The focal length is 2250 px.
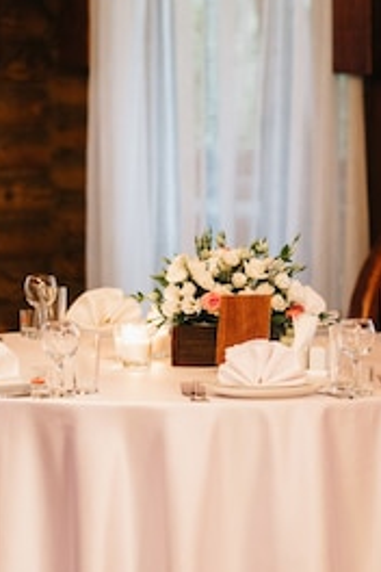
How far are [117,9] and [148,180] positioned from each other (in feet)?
2.13

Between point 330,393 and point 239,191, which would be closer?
point 330,393

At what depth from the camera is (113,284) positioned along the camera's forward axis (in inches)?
331

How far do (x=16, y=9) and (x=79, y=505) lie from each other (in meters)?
4.29

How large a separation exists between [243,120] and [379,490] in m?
3.68

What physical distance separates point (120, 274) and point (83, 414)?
148 inches

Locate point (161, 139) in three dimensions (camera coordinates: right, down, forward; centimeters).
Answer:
(-11, -55, 842)

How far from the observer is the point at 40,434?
187 inches

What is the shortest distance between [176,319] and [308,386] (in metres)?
0.58

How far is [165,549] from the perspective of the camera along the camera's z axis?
4.71 metres

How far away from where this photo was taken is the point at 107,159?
8446mm

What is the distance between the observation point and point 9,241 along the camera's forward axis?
8.74 meters

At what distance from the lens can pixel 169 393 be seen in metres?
4.86

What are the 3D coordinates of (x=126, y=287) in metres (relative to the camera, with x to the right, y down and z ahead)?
(-0.24, 0.00, 8.45)

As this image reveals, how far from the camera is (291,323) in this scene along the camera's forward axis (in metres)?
5.33

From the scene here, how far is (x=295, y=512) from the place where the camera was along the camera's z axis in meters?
4.69

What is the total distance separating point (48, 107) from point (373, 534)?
14.3 feet

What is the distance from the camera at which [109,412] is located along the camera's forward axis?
469 cm

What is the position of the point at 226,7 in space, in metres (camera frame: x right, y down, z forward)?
(0.13, -1.02, 8.21)

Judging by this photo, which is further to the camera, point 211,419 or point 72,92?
point 72,92

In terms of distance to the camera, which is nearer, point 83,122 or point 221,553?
point 221,553
